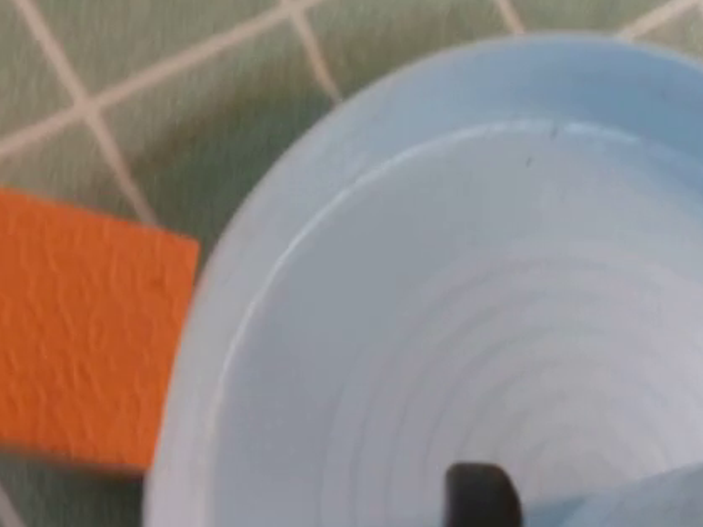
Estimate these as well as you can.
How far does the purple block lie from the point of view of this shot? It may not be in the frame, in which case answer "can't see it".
can't see it
Check whether the distance from the camera to point <460, 52> exceeds 9 centimetres. True or false?
true
Any plate in view? True or false?
true
Estimate, in the real 3D scene, the distance from point <103, 252> to point <37, 232>.
Going straight from point <103, 252> to point <37, 232> covers 1.0 centimetres.
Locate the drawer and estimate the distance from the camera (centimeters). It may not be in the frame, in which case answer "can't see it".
can't see it
